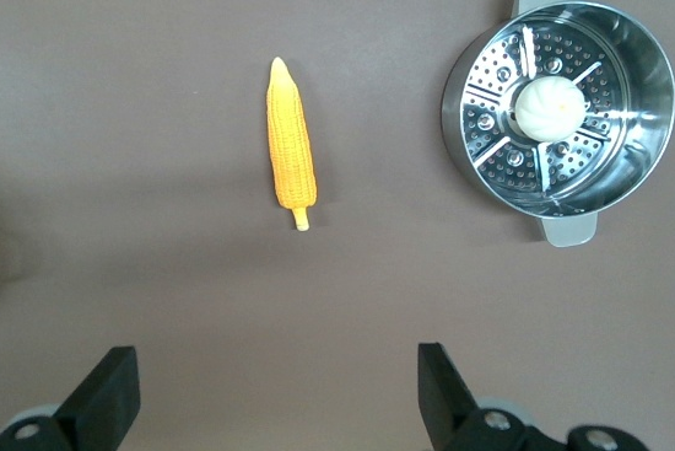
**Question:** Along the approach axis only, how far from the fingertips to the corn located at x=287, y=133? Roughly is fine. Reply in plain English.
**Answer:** The corn located at x=287, y=133: 402 millimeters.

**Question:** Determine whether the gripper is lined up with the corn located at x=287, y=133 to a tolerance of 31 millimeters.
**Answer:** No

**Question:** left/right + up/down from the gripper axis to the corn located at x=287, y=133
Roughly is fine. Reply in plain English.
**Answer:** The gripper should go 13 millimeters left and 67 millimeters up.

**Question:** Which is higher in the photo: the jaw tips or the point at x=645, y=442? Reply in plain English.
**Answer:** The jaw tips are higher in the photo.

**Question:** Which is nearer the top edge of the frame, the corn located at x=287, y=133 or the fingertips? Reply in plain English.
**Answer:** The corn located at x=287, y=133 is nearer the top of the frame than the fingertips.

